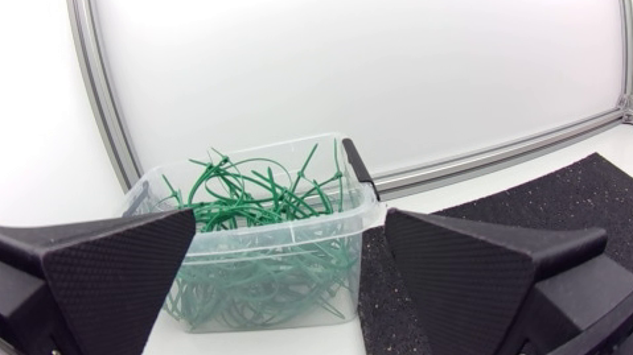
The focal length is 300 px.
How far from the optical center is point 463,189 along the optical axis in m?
0.510

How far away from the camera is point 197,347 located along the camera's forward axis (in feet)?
1.016

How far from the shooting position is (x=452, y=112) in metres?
0.522

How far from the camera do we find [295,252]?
9.88 inches

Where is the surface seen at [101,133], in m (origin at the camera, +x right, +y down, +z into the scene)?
(-0.382, -0.066, 0.430)

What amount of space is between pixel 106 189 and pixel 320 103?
16.14 inches

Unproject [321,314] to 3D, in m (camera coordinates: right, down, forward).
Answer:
(0.009, 0.155, 0.313)

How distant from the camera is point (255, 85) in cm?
47.2

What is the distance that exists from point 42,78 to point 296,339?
19.55 inches

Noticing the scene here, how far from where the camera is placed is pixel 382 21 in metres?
0.438

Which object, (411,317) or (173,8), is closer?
(411,317)

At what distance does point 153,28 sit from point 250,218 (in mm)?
369

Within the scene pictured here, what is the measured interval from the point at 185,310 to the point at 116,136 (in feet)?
1.102

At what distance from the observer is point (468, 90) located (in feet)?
1.652

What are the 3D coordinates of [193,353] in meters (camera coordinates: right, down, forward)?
(-0.142, 0.223, 0.302)

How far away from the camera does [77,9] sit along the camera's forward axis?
0.324 m

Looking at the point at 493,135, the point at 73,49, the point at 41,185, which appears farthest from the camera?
the point at 493,135

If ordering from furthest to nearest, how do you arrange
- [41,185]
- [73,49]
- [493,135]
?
[493,135] → [73,49] → [41,185]

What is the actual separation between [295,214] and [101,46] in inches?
17.29

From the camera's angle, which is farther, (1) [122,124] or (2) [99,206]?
(1) [122,124]

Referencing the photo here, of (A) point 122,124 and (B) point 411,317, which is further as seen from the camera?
(A) point 122,124

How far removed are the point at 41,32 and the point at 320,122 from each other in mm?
496

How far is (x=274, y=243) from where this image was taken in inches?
9.01
